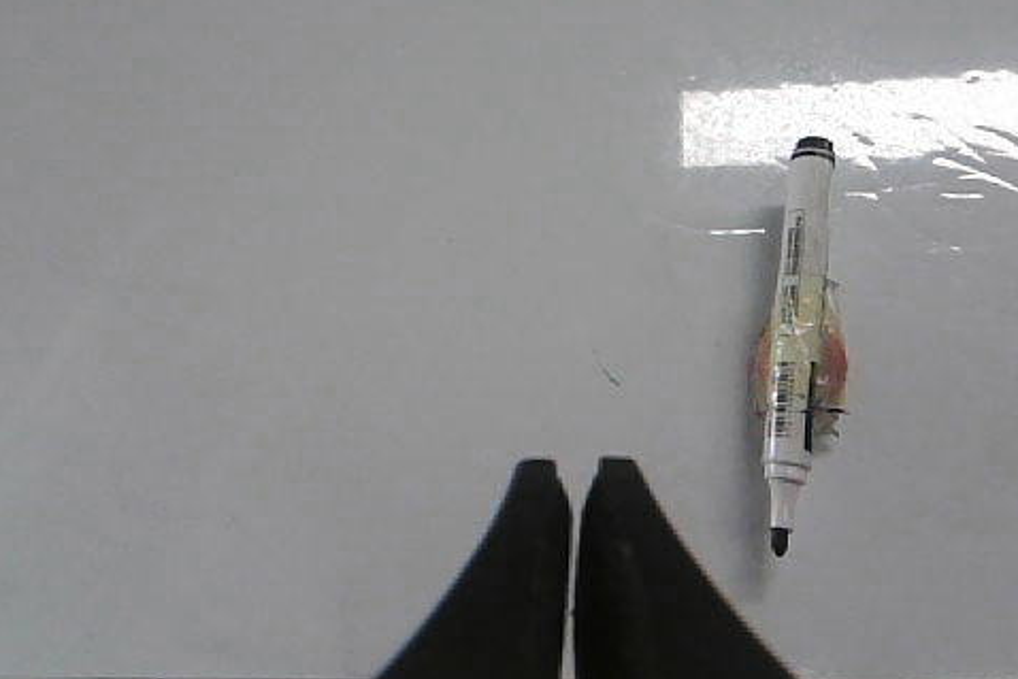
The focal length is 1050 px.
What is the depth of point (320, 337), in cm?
35.5
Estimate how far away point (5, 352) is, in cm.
35.3
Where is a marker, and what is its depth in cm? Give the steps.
Pixel: (795, 330)
Edge pixels: (795, 510), (809, 138)
Size in pixels = sqrt((809 - 795)^2 + (510 - 138)^2) = 372 px
True size ≈ 12.3 cm
Distance from the camera = focal length * true size / size in pixels = 1050 * 12.3 / 372 = 34.7 cm
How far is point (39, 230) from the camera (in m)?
0.37
